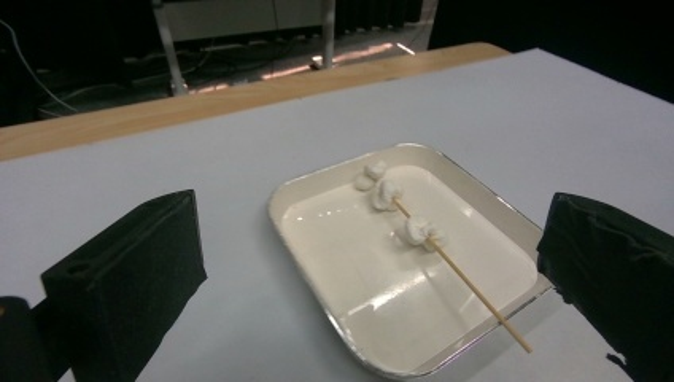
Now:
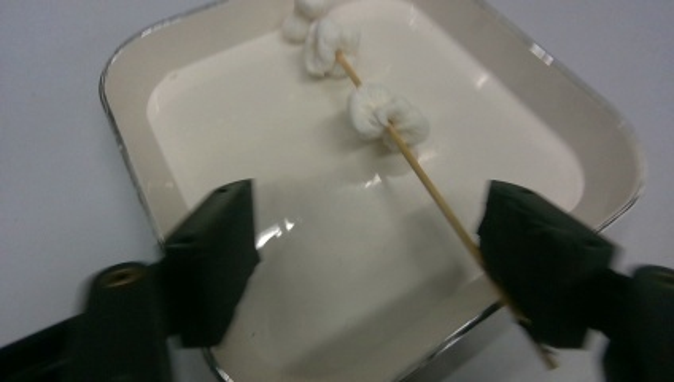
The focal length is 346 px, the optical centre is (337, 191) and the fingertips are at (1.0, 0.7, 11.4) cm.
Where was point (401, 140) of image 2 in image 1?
[436, 244]
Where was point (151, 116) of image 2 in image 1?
[285, 228]
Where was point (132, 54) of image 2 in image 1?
[279, 194]
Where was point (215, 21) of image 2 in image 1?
[321, 178]
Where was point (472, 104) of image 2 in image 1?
[467, 225]
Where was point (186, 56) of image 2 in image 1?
[303, 196]
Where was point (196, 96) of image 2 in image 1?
[309, 218]
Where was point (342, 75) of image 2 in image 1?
[394, 210]
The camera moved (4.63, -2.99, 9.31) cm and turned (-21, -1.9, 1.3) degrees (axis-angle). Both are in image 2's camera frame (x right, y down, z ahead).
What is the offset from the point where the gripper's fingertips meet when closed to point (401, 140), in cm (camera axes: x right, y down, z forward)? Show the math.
Match in image 1: (436, 244)
Lens distortion: small
Corrected for the turn = (436, 244) rotated by (21, 1.9, -1.3) degrees = (450, 113)
Shift in x = 450 - 401 = 49 px
Pixels from centre = 450 - 337 = 113 px
Depth = (focal length * move right - pixels from centre * move ahead) / shift = (346 * 4.63 - 113 * 9.31) / 49 = (1601.98 - 1052.03) / 49 = 549.95 / 49 = 11.2 cm
Right of the camera = (x - centre x) * depth / focal length = (401 - 337) * 11.2 / 346 = 2.1 cm
Down from the camera = (y - centre y) * depth / focal length = (140 - 191) * 11.2 / 346 = -1.7 cm
Offset = (right, down, depth) - fingertips = (2.1, -1.7, 11.2) - (1.0, 0.7, 11.4) = (1.1, -2.4, -0.2) cm
Between the fingers? no
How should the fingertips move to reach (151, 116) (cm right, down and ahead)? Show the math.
Match in image 1: (285, 228)
Lens distortion: small
Corrected for the turn = (285, 228) rotated by (21, 1.9, -1.3) degrees = (295, 100)
Shift in x = 295 - 151 = 144 px
Pixels from centre = 295 - 337 = -42 px
Depth = (focal length * move right - pixels from centre * move ahead) / shift = (346 * 4.63 - (-42) * 9.31) / 144 = (1601.98 - (-391.02)) / 144 = 1993 / 144 = 13.8 cm
Right of the camera = (x - centre x) * depth / focal length = (151 - 337) * 13.8 / 346 = -7.4 cm
Down from the camera = (y - centre y) * depth / focal length = (116 - 191) * 13.8 / 346 = -3.0 cm
Offset = (right, down, depth) - fingertips = (-7.4, -3.0, 13.8) - (1.0, 0.7, 11.4) = (-8.4, -3.7, 2.4) cm
Between the fingers? no
